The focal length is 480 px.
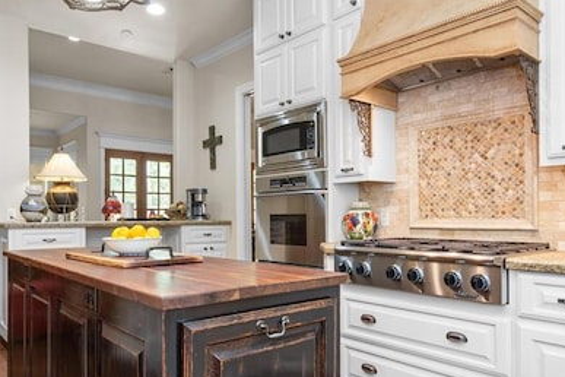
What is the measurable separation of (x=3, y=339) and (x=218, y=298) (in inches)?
140

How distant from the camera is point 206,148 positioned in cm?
535

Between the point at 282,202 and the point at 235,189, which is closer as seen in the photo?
the point at 282,202

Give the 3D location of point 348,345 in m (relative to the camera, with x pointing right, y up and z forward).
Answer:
(0.37, -0.89, 2.67)

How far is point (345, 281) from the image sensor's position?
4.85 ft

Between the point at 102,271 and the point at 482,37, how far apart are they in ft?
6.30

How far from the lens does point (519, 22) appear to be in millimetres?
2177

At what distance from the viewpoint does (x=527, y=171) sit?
2.54m

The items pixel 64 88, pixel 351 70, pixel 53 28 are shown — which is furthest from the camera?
pixel 64 88

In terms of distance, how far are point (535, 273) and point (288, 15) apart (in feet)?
7.73

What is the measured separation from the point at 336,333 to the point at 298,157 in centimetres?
196

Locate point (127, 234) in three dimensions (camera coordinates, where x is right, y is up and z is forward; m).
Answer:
(-0.64, -0.19, 1.93)

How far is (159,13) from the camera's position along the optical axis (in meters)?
4.26

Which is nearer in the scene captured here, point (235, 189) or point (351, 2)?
point (351, 2)

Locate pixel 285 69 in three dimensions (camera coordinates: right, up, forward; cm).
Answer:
(1, 84, 344)

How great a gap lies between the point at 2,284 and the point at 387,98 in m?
3.43

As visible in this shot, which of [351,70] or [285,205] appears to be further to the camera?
[285,205]

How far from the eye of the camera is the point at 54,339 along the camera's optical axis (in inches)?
67.8

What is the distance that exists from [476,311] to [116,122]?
697 cm

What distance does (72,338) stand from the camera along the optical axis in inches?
61.5

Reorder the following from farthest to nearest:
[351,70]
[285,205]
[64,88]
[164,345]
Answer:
[64,88]
[285,205]
[351,70]
[164,345]

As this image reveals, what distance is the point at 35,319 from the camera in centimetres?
193

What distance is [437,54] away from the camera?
2.43m
